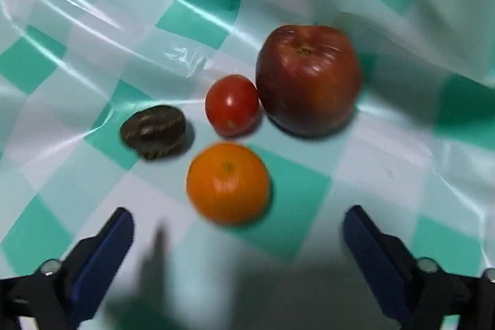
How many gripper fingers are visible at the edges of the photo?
Two
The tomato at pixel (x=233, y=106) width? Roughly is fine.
about 0.03 m
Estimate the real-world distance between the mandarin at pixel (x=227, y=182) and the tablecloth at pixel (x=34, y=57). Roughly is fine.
about 0.19 m
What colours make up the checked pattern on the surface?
Green and white
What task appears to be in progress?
The gripper appears to be approaching items of produce in order to pick one up.
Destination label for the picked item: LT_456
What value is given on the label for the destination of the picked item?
LT_456
